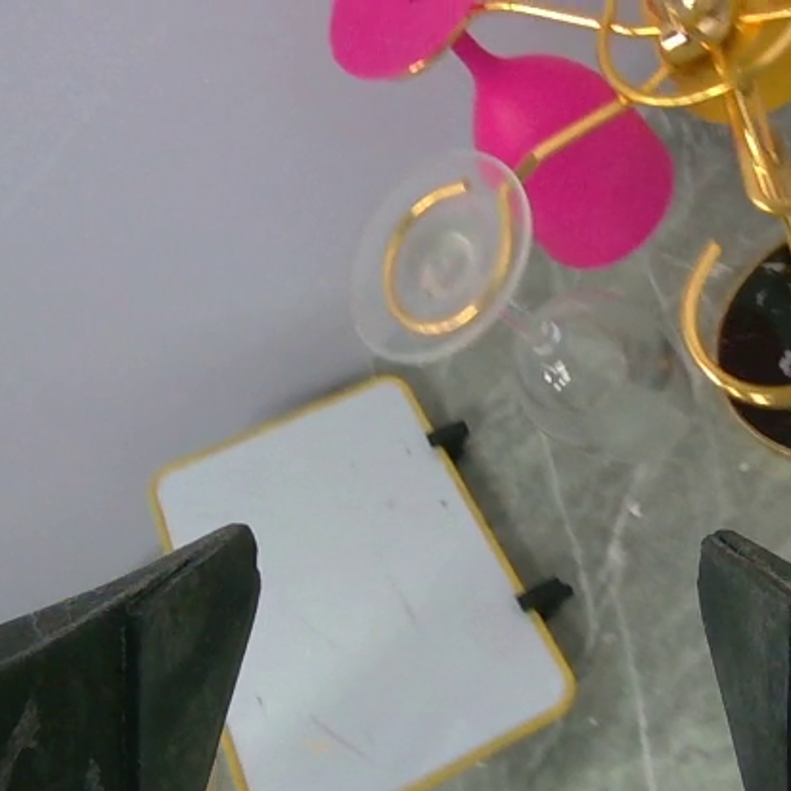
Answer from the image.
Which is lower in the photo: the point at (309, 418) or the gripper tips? the gripper tips
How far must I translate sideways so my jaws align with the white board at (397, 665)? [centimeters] 6.7cm to the left
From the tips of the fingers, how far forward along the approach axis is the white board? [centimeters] about 12.0cm
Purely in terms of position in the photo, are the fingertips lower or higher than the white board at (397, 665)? higher
